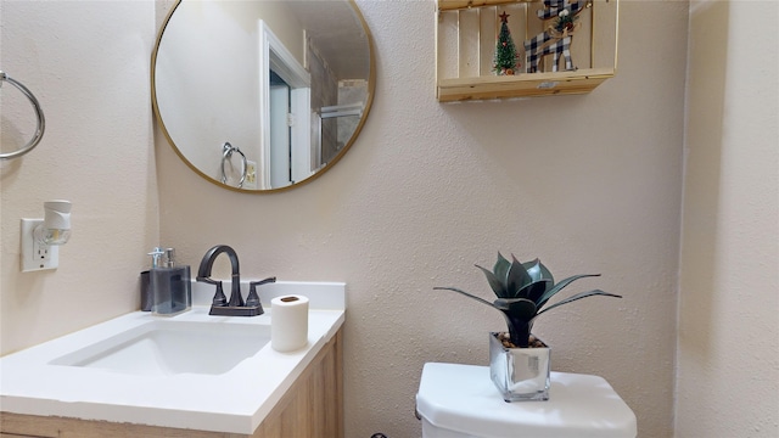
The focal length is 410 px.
Query: How wide is the outlet cover plate at pixel 37,250, for grasping purposes? No need to be exact. Don't use digits.
Result: seven centimetres
Query: Which is bigger in real life, the soap dispenser at pixel 169,284 or the toilet paper roll at pixel 289,323?
Result: the soap dispenser
Query: What is the true length of the agave plant at pixel 525,295, not its size in pixels? No need to be exact. Don't use digits.
Result: thirty-seven centimetres
Query: how long the white sink basin at pixel 172,349 is? No need to be exact. Don't use digits.
Result: fifty-one centimetres
Query: Guess the length of the outlet cover plate at pixel 37,250. No need to be exact. Don't use digits.
Result: eleven centimetres
